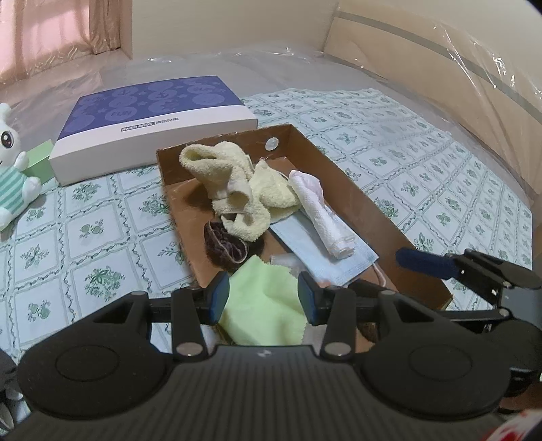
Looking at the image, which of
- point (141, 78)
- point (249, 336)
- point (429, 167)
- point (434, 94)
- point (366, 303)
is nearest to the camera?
point (366, 303)

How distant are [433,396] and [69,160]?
1.465ft

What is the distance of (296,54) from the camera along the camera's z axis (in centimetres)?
111.6

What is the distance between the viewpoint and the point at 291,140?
39.8 centimetres

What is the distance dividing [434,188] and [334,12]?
150.0cm

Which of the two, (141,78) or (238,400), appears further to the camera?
(141,78)

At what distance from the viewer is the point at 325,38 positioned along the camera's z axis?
4.468 feet

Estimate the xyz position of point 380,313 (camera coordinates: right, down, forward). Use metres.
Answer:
(0.043, 0.037, 0.082)

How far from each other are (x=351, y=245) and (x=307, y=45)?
5.107 ft

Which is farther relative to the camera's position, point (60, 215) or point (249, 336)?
point (60, 215)

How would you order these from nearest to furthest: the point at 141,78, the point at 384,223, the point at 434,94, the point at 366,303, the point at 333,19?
the point at 366,303 < the point at 384,223 < the point at 141,78 < the point at 434,94 < the point at 333,19

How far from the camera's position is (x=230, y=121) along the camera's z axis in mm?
386

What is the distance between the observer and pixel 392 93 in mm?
958

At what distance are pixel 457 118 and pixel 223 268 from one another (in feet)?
4.335

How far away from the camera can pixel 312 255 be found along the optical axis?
273mm

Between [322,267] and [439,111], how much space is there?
119.3 centimetres

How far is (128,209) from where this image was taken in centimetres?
31.2

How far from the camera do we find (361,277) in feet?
0.907

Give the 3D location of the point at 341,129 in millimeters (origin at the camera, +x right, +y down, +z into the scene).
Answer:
(174, -192, 527)

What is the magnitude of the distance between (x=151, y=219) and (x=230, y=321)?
0.183 meters

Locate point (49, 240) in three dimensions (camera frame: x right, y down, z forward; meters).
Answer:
(-0.293, 0.034, 0.252)

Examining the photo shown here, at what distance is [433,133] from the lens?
708mm

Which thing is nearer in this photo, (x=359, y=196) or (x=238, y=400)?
(x=238, y=400)
